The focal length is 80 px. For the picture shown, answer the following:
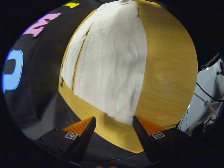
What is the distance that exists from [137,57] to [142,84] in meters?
0.06

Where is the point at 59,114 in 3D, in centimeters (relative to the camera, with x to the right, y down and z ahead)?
(-45.0, 29.2, 47.7)

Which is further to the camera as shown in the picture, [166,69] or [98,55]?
[98,55]

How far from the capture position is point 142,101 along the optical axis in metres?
0.13

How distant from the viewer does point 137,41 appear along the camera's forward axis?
5.46 inches

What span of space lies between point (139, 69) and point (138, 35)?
103mm

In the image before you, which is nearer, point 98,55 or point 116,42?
point 116,42

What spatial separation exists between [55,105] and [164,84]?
0.72m

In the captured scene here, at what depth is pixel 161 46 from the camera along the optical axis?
0.11 meters

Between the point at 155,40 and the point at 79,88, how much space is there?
0.31 meters

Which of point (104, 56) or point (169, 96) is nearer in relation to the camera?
point (169, 96)

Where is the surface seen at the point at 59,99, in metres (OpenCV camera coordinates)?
(-0.466, 0.154, 0.537)

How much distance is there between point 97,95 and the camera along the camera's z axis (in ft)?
0.70

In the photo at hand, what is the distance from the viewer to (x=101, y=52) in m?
0.21

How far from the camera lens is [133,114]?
0.14m

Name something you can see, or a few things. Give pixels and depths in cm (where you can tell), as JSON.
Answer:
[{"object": "pale floor", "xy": [207, 98]}, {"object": "wooden table", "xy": [167, 76], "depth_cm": 10.3}]

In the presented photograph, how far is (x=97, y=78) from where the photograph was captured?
0.22 metres

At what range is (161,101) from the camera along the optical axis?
10.9 centimetres
